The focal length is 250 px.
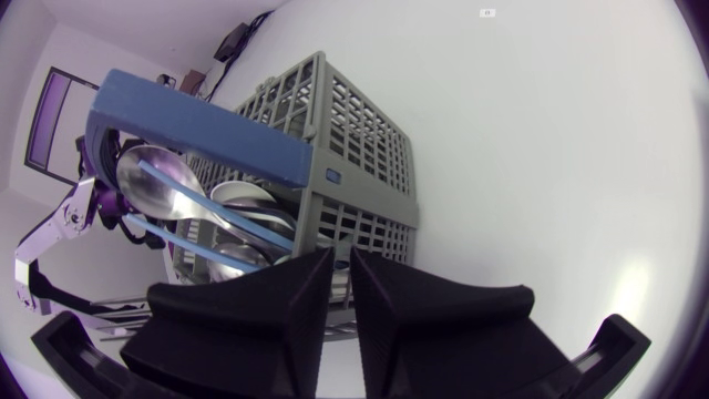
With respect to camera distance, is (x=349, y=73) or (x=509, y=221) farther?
(x=349, y=73)

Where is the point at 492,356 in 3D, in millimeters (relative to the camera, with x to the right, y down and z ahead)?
(27, 31, 32)

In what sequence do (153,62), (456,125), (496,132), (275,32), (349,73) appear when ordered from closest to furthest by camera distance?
1. (496,132)
2. (456,125)
3. (349,73)
4. (275,32)
5. (153,62)

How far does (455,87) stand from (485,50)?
52mm

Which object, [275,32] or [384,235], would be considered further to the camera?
[275,32]

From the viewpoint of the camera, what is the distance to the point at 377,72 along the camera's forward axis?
26.7 cm

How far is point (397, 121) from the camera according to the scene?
0.753 feet

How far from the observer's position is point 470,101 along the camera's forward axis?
184 mm

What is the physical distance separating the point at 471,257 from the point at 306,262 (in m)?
0.127

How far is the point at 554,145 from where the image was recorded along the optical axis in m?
0.130

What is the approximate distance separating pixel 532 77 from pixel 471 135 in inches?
3.09

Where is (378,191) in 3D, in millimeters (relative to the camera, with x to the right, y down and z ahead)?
(19, 2, 138)

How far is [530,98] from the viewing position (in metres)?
0.148

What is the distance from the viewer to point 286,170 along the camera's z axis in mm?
98

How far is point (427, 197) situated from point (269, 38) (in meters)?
0.647

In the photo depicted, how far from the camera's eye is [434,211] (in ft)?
0.599

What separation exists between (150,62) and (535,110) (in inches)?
107.58

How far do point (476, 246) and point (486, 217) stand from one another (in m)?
0.021

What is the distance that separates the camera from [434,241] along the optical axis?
0.176m

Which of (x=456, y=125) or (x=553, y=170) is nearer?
(x=553, y=170)

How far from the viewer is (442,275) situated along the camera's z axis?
0.164 meters

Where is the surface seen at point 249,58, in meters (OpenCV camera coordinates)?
(-0.284, -0.387, 0.650)

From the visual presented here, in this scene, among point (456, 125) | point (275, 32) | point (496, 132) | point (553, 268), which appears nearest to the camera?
point (553, 268)
